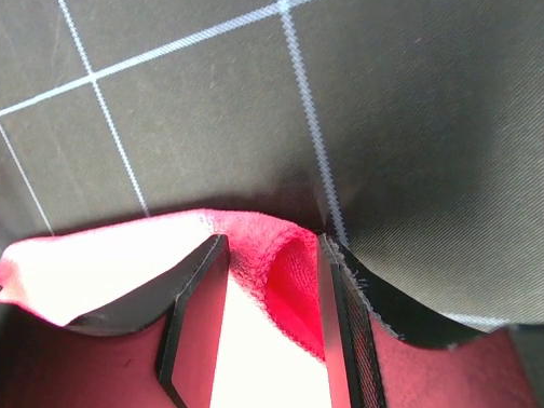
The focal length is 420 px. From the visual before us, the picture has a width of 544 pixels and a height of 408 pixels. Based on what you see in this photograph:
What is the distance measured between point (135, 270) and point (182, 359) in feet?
0.46

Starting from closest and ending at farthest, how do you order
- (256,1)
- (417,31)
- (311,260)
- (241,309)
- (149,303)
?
(149,303)
(417,31)
(256,1)
(311,260)
(241,309)

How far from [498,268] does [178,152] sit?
0.411 ft

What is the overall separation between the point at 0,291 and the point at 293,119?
27.6 centimetres

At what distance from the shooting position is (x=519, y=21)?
9.4cm

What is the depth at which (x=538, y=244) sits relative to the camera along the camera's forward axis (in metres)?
0.11

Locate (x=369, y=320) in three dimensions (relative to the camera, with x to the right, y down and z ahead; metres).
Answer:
(0.018, 0.021, 0.078)

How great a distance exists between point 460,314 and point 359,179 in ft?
0.18

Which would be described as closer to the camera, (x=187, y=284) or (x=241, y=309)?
(x=187, y=284)

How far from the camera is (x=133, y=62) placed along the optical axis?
168mm

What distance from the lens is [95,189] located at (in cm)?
22.7

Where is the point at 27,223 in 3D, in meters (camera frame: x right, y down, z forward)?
(-0.171, 0.014, 0.296)

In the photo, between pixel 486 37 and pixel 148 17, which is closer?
pixel 486 37

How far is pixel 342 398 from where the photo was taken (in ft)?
0.31

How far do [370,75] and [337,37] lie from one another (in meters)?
0.01

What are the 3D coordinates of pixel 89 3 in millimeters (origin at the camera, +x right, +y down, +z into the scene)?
(-74, -80, 167)

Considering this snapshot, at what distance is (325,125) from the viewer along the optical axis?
133mm

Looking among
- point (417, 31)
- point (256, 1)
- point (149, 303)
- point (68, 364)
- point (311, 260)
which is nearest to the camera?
point (68, 364)

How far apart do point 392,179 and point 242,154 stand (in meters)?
0.06

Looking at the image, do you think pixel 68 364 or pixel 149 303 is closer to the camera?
pixel 68 364

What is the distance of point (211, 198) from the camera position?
7.04 inches

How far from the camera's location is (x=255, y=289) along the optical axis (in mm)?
146

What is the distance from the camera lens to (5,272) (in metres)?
0.30
